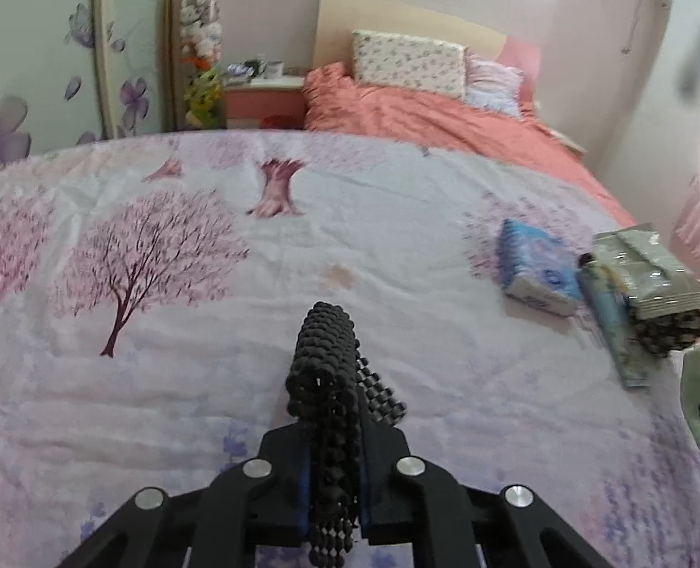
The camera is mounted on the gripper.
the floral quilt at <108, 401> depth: 11.8cm
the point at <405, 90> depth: 165.1cm
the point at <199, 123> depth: 176.4cm
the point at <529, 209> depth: 31.2cm
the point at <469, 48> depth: 172.1cm
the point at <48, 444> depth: 9.5cm
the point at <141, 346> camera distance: 14.1cm
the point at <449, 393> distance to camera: 15.1cm
